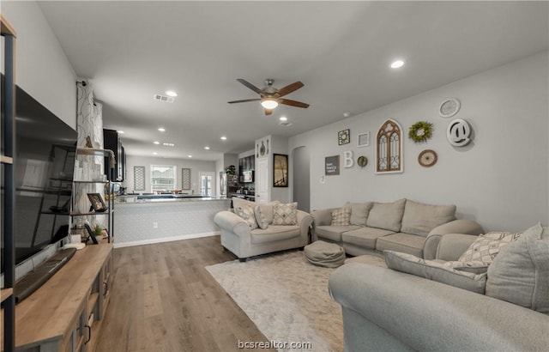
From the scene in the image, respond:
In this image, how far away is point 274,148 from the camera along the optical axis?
6.16 meters

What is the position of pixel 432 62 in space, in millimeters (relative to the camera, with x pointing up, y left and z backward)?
(1305, -1817, -2561)

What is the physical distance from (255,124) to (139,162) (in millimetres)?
8194

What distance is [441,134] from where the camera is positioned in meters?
3.24

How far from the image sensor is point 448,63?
260 cm

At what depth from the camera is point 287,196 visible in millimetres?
6348

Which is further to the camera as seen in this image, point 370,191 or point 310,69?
point 370,191

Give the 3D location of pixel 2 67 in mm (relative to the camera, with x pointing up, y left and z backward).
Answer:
(593, 1489, -1219)

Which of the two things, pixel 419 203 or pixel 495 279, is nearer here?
pixel 495 279

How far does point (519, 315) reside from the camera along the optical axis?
78 centimetres

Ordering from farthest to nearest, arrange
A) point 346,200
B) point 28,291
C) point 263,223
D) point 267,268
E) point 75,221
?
point 346,200 → point 263,223 → point 267,268 → point 75,221 → point 28,291

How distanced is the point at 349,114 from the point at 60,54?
4217mm

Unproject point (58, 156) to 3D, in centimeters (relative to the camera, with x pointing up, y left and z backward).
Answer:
(14, 155, -160)

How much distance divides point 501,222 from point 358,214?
1.79m

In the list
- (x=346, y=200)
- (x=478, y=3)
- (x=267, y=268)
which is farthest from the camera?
(x=346, y=200)

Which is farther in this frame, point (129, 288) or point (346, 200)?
point (346, 200)

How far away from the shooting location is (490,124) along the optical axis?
2770mm

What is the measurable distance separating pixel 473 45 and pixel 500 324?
2.68m

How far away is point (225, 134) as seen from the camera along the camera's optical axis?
6094 millimetres

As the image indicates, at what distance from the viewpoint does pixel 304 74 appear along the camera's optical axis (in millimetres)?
2789

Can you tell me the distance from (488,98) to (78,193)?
4937mm

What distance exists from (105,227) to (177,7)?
3.16 metres

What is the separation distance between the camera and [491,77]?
276 cm
